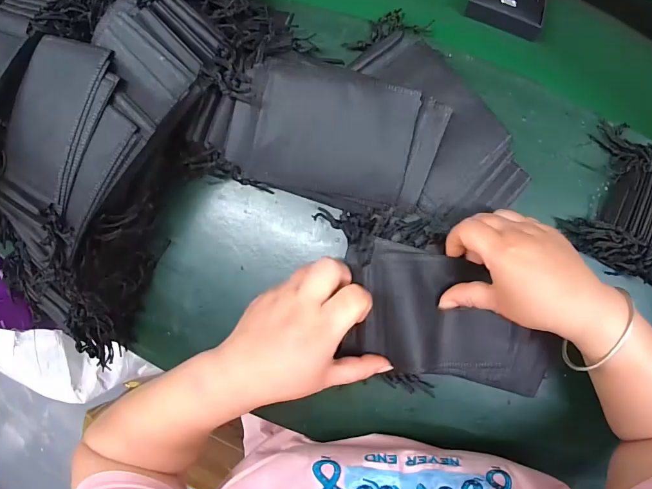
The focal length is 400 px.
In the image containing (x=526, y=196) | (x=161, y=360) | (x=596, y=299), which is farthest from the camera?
(x=161, y=360)

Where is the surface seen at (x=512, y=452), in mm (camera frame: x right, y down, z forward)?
(177, 211, 320)

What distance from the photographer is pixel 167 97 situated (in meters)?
0.277

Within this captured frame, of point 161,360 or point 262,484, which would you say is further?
point 161,360

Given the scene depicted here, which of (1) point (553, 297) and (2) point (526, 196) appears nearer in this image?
(1) point (553, 297)

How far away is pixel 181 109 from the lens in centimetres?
29.2

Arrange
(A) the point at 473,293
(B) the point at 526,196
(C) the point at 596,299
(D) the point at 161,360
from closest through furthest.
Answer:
1. (C) the point at 596,299
2. (A) the point at 473,293
3. (B) the point at 526,196
4. (D) the point at 161,360

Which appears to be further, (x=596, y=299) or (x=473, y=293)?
(x=473, y=293)

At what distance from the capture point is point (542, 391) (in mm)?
323

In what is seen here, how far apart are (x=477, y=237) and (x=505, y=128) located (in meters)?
0.130

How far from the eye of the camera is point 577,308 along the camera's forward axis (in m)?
0.232

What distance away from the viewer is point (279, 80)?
0.304 metres

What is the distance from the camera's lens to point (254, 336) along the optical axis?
27.8 centimetres

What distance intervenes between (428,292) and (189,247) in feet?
0.736

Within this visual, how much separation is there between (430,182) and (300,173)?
11.4 cm

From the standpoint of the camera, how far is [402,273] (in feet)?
1.016

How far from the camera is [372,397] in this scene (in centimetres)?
33.9

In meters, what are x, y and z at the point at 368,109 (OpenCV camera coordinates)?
(0.033, -0.110, 0.308)

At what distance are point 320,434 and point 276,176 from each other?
24.1 centimetres

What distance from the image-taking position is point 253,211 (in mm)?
361

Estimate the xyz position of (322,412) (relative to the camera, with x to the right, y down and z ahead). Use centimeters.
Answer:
(-0.7, 15.6, 34.4)

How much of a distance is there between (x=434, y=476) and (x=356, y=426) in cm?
10.7

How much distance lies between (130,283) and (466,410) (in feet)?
1.119
